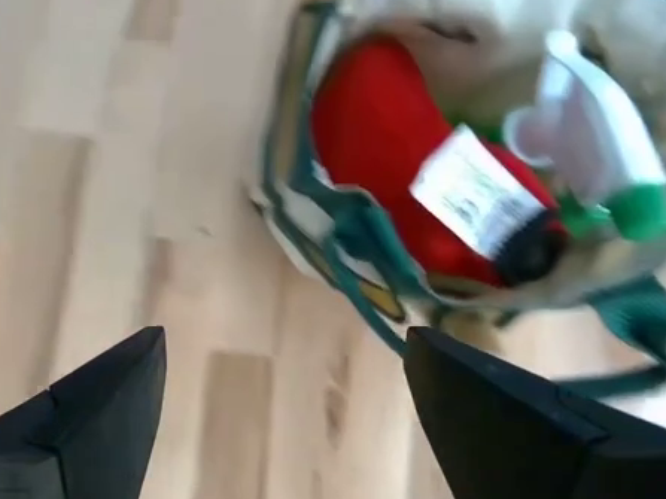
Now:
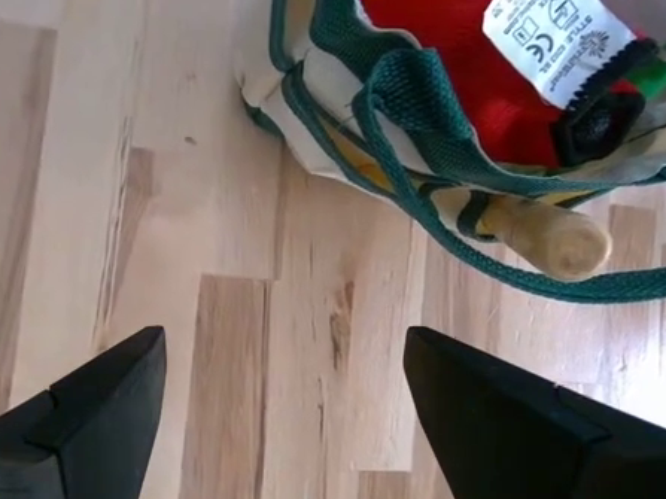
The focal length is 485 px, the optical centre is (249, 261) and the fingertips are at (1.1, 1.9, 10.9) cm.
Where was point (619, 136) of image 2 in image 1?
[551, 263]
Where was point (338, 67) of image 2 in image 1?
[312, 206]
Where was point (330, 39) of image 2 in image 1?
[301, 187]
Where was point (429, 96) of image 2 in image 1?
[380, 241]
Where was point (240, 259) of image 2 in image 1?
[245, 338]
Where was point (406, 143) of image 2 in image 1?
[368, 272]
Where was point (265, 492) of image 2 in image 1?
out of view
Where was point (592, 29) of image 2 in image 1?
[509, 197]
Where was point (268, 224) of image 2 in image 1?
[271, 307]
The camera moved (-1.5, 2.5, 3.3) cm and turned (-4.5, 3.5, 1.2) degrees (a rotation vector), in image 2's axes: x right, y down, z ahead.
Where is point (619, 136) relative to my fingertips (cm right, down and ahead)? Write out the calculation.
Match in image 1: (551, 263)
Lens distortion: small
Without the rotation = (551, 263) rotated by (4.5, -3.5, -1.2) degrees = (512, 220)
Disparity in x = 512 - 619 = -107 px
Pixels from centre = 512 - 249 = 263 px
Depth = (focal length * move right - pixels from centre * move ahead) / disparity = (485 * (-1.5) - 263 * 3.3) / (-107) = (-727.5 - 867.9) / (-107) = -1595.4 / (-107) = 14.9 cm
Right of the camera: about 11.5 cm
Down from the camera: about -3.9 cm
Offset = (right, down, depth) - fingertips = (11.5, -3.9, 14.9) - (1.1, 1.9, 10.9) = (10.4, -5.8, 4.0) cm
If I closed now, would that point be between the fingertips? no
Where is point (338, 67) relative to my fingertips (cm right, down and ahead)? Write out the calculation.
Match in image 1: (312, 206)
Lens distortion: small
Without the rotation = (312, 206) rotated by (4.5, -3.5, -1.2) degrees = (281, 166)
Disparity in y = 166 - 67 = 99 px
Pixels from centre = 166 - 261 = -95 px
Depth = (focal length * move down - pixels from centre * move ahead) / disparity = (485 * 2.5 - (-95) * 3.3) / 99 = (1212.5 - (-313.5)) / 99 = 1526 / 99 = 15.4 cm
Right of the camera = (x - centre x) * depth / focal length = (338 - 249) * 15.4 / 485 = 2.8 cm
Down from the camera = (y - centre y) * depth / focal length = (67 - 261) * 15.4 / 485 = -6.2 cm
Offset = (right, down, depth) - fingertips = (2.8, -6.2, 15.4) - (1.1, 1.9, 10.9) = (1.7, -8.1, 4.5) cm
If I closed now, would that point be between the fingertips? no
